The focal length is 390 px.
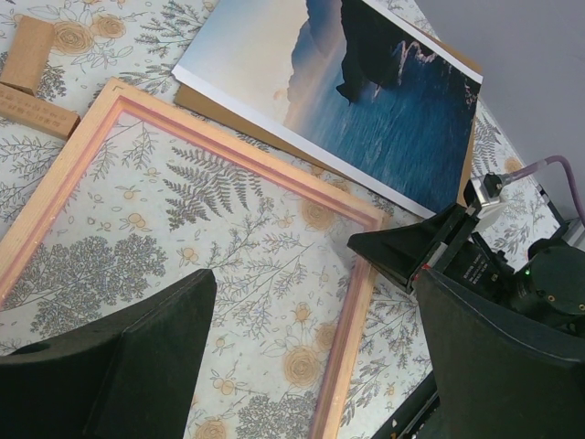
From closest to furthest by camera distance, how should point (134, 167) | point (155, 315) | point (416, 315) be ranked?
1. point (155, 315)
2. point (134, 167)
3. point (416, 315)

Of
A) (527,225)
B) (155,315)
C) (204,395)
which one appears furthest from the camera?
(527,225)

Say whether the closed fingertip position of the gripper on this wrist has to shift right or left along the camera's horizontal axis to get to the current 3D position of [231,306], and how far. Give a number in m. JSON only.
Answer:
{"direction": "left", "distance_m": 0.070}

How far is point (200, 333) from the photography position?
13.3 centimetres

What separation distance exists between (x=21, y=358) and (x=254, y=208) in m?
0.372

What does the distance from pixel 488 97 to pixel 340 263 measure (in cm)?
42.1

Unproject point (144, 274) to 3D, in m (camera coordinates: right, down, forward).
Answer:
(-0.138, 0.052, 0.379)

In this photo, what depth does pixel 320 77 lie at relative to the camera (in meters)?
0.510

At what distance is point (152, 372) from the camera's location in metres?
0.095

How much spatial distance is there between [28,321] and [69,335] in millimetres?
313

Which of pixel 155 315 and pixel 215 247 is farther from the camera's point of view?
pixel 215 247

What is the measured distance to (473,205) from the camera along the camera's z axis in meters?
0.411

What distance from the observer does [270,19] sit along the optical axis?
1.663ft

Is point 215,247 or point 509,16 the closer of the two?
point 215,247

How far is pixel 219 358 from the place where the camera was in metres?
0.381

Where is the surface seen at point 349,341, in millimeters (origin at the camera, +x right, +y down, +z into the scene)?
(62, 132, 418)

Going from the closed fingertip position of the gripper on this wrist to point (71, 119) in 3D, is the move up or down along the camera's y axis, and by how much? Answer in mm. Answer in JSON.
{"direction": "up", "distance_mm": 114}

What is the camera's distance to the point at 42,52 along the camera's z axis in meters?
0.392

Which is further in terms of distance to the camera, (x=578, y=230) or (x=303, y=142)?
(x=578, y=230)

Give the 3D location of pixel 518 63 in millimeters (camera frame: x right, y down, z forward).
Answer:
(368, -254, 610)

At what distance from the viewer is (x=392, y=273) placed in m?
0.394

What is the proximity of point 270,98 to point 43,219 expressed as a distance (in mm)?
266

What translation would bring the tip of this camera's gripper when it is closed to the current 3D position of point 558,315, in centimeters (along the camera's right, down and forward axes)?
(19.5, 5.4, 13.5)

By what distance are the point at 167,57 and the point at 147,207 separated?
0.176 metres

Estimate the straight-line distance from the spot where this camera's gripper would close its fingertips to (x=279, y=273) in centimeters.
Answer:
27.9

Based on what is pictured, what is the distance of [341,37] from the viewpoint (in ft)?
1.780

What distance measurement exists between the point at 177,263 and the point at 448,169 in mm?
386
